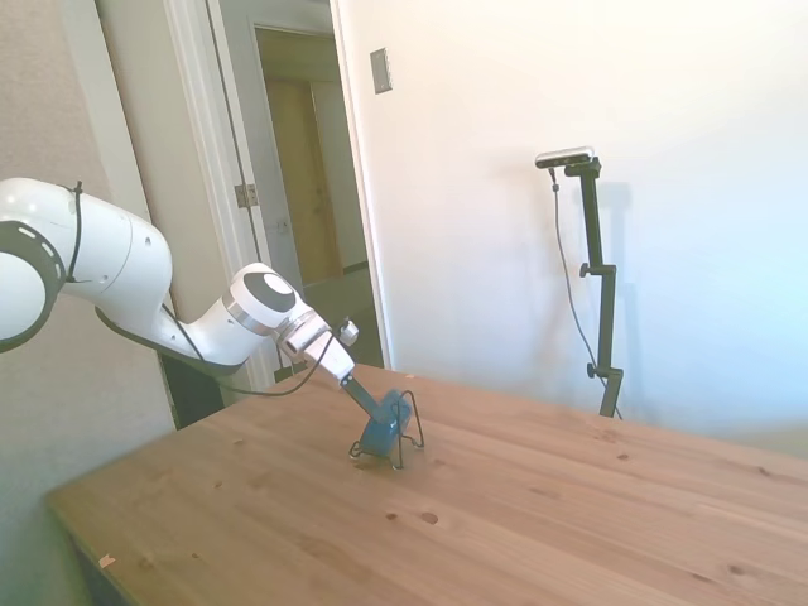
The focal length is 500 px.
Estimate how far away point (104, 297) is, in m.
0.544
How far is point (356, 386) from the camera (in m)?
0.834
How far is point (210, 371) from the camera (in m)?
0.756
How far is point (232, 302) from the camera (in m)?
0.741
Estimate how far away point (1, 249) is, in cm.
39.0
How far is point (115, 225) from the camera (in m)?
0.527
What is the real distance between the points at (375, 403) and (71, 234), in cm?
50.8
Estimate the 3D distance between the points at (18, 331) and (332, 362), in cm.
41.7
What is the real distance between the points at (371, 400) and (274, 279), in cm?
25.7
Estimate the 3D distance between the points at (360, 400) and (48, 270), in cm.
50.6
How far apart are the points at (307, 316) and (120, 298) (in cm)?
32.0
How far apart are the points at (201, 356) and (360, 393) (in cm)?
25.8
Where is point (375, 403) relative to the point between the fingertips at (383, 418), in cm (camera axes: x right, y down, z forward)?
-1.3, -2.7, -0.7
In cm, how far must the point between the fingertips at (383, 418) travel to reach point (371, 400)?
3.8
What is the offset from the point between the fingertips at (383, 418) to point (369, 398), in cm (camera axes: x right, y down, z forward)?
-2.3, -3.6, -0.9
